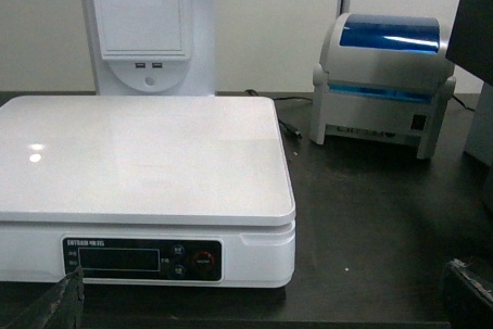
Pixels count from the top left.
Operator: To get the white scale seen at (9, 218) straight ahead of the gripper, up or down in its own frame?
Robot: down
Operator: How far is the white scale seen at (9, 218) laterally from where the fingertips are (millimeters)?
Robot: 182 millimeters left
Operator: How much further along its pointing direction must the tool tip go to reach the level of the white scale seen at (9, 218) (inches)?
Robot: about 8.6 inches
